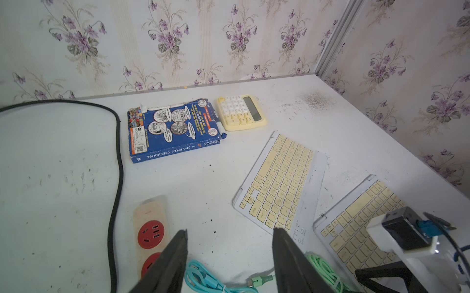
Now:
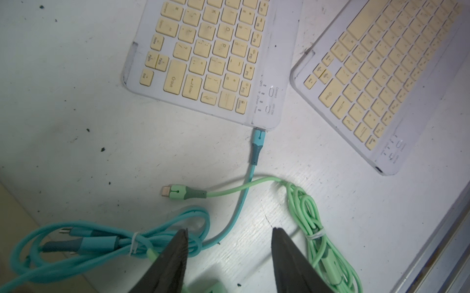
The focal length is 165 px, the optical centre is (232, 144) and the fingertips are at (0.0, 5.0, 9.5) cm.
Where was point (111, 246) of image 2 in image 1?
[215, 286]
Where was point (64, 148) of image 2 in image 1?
[199, 225]
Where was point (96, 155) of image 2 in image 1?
[210, 234]
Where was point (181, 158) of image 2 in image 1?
[249, 251]
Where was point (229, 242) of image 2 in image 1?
out of view
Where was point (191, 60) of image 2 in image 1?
[263, 203]
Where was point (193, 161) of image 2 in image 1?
[255, 256]
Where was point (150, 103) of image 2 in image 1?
[241, 216]
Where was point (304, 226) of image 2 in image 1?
out of view
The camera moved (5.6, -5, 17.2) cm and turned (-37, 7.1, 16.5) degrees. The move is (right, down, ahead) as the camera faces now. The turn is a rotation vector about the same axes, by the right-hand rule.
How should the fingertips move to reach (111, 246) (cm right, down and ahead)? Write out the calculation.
Same point in image 1: (215, 286)
Lens distortion: small
Corrected for the turn = (215, 286) rotated by (37, -7.1, -16.5) degrees = (219, 158)
Disparity in x = 219 - 111 = 108 px
Pixels from centre = 219 - 232 = -13 px
Depth = (focal length * move right - pixels from centre * move ahead) / disparity = (165 * 5.6 - (-13) * 17.2) / 108 = (924 - (-223.6)) / 108 = 1147.6 / 108 = 10.6 cm
Right of the camera ≈ -7.7 cm
Down from the camera ≈ 6.2 cm
From the fingertips = (right, down, depth) - fingertips = (-7.7, 6.2, 10.6) - (0.0, 5.0, 9.5) = (-7.7, 1.2, 1.1) cm
Is that point where the fingertips would close? no
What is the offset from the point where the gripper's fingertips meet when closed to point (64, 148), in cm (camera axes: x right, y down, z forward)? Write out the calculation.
Same point in image 1: (199, 225)
Lens distortion: small
Corrected for the turn = (199, 225) rotated by (37, -7.1, -16.5) degrees = (189, 123)
Disparity in x = 189 - 64 = 125 px
Pixels from centre = 189 - 232 = -43 px
Depth = (focal length * move right - pixels from centre * move ahead) / disparity = (165 * 5.6 - (-43) * 17.2) / 125 = (924 - (-739.6)) / 125 = 1663.6 / 125 = 13.3 cm
Right of the camera = (x - centre x) * depth / focal length = (64 - 232) * 13.3 / 165 = -13.5 cm
Down from the camera = (y - centre y) * depth / focal length = (148 - 144) * 13.3 / 165 = 0.3 cm
From the fingertips = (right, down, depth) - fingertips = (-13.5, 0.3, 13.3) - (0.0, 5.0, 9.5) = (-13.5, -4.7, 3.8) cm
Is that point where the fingertips would close? no
